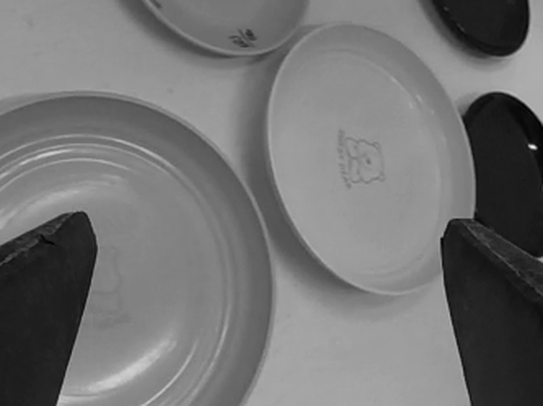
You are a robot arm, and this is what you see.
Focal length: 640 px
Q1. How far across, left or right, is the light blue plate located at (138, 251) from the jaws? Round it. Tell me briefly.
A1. 8 centimetres to the left, more or less.

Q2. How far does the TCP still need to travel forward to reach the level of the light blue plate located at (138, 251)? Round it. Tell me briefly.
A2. 10 centimetres along the approach axis.

